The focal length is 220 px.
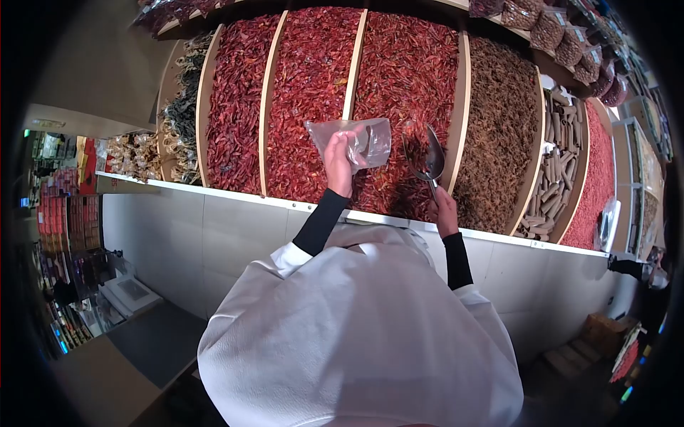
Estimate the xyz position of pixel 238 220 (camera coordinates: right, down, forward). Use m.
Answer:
(-0.836, 0.058, 1.537)

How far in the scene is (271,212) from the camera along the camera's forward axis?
1431 millimetres

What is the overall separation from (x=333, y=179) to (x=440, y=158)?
0.275 m

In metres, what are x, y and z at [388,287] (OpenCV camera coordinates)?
(0.059, 0.108, 0.302)

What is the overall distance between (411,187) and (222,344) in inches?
24.01

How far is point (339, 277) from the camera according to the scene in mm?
323

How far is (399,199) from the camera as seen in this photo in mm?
652

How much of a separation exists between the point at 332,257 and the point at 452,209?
0.302 metres

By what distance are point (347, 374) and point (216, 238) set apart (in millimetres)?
1850

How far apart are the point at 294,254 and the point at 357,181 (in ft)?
0.991

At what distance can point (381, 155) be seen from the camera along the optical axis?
19.16 inches

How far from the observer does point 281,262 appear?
415 millimetres

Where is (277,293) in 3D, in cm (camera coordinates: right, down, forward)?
(-10.4, 12.0, 30.1)

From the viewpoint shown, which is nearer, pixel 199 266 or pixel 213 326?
pixel 213 326

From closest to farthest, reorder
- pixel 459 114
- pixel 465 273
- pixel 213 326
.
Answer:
pixel 213 326 → pixel 465 273 → pixel 459 114

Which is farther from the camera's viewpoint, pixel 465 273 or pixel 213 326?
pixel 465 273

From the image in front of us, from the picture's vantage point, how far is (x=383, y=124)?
471mm

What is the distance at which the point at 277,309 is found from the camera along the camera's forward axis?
0.261 meters

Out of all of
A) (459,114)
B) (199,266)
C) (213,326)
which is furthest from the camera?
(199,266)

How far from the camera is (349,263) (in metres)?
0.357

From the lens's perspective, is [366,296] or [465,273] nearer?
[366,296]

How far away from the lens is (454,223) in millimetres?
474

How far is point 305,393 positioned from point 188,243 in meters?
2.317
